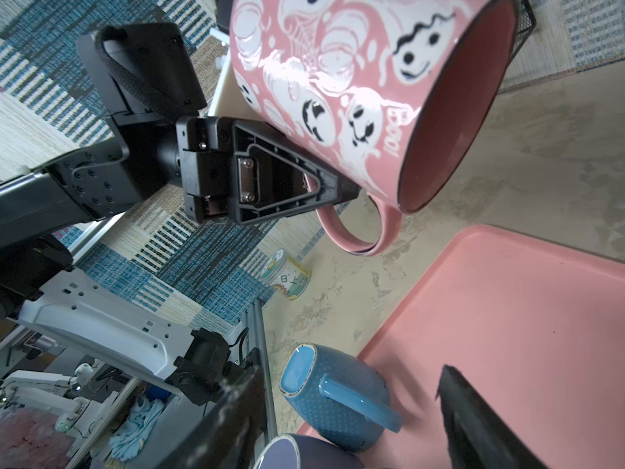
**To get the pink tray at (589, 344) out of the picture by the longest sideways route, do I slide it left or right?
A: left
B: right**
A

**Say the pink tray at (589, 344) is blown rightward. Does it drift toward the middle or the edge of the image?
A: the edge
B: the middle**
A

